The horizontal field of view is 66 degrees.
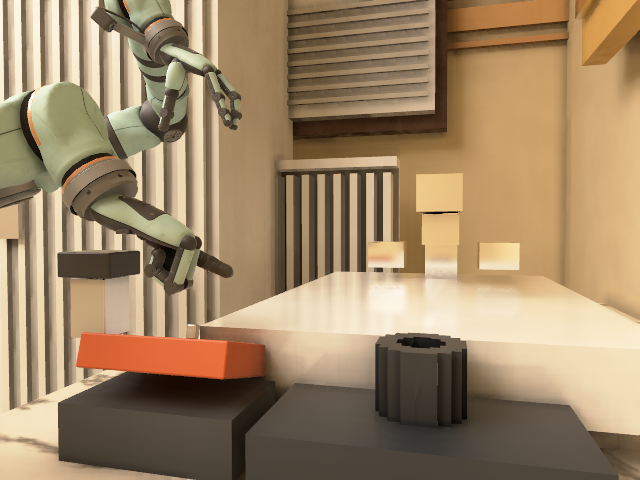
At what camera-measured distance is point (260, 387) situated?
1.498ft

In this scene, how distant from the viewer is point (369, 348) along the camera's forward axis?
1.480ft

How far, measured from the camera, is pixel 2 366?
4.447ft

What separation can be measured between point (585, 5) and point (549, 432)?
101.9 centimetres

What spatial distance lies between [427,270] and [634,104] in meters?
0.619

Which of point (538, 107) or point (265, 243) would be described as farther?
point (538, 107)

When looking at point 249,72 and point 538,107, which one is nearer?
point 249,72

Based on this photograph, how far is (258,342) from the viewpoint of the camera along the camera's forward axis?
1.568 feet

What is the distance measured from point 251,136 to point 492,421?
1186 mm

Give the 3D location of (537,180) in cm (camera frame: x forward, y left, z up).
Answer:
(172.5, -76.4, 20.9)

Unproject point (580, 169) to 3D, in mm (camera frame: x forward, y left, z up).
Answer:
(1516, -804, 218)

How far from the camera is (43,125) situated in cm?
41.6

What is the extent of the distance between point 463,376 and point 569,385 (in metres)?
0.103

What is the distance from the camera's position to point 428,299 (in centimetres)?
67.2

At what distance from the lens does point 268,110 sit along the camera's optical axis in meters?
1.562

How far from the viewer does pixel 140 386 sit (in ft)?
1.509

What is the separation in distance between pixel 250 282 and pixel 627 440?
108.5cm

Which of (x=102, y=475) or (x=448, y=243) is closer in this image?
(x=102, y=475)

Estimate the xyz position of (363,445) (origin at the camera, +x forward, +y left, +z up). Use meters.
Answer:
(0.335, -0.030, -0.140)

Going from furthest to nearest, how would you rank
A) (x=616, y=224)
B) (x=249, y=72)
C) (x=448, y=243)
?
(x=249, y=72) → (x=616, y=224) → (x=448, y=243)

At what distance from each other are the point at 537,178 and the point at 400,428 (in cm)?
157.4

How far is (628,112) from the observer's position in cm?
111.8

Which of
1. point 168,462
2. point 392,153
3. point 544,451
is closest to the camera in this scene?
point 544,451
